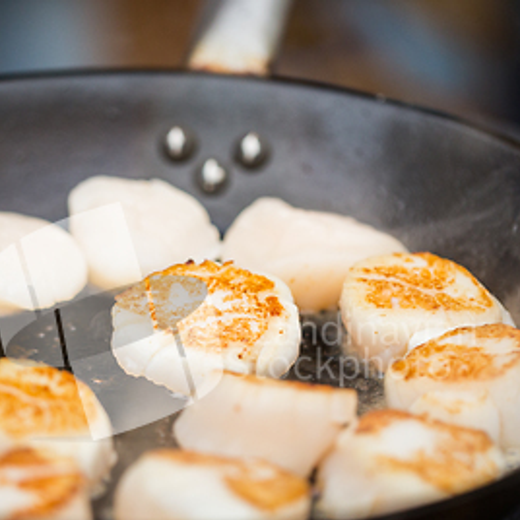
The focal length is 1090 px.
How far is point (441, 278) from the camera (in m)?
0.34
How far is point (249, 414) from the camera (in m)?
0.28
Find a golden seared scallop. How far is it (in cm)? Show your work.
Pixel: (208, 495)
Endpoints: (117, 493), (309, 499)
Size in the image = sqrt((309 - 117)^2 + (499 - 493)^2) = 192 px
Actual size: about 4.4 cm
Depth = focal length * actual size / size in the image = 1090 * 4.4 / 192 = 25.0 cm
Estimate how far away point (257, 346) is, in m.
0.32
